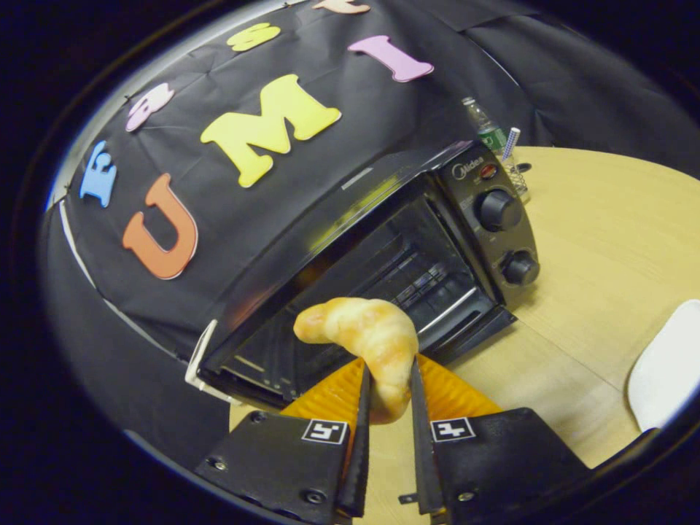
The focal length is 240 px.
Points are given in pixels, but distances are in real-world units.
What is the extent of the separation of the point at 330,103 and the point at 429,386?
733mm

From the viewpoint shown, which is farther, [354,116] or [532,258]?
[354,116]

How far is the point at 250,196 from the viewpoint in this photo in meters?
0.58

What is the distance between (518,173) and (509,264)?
0.27 metres

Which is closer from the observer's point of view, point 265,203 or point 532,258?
point 532,258

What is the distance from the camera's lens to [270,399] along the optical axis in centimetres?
18.9

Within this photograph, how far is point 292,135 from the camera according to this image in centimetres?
55.0

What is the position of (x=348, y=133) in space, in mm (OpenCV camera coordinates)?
(-18, -404, 560)

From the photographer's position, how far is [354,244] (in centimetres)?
15.1

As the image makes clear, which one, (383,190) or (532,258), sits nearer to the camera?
(383,190)

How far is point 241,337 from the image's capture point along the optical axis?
16.0 centimetres

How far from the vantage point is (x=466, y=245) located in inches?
7.01

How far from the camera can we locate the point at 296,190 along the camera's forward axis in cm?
59.6

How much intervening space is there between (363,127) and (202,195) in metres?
0.50

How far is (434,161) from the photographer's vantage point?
0.15 metres

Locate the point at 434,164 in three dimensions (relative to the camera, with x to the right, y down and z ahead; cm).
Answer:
(5.6, -7.9, 14.4)

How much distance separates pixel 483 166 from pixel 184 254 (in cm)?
74.3
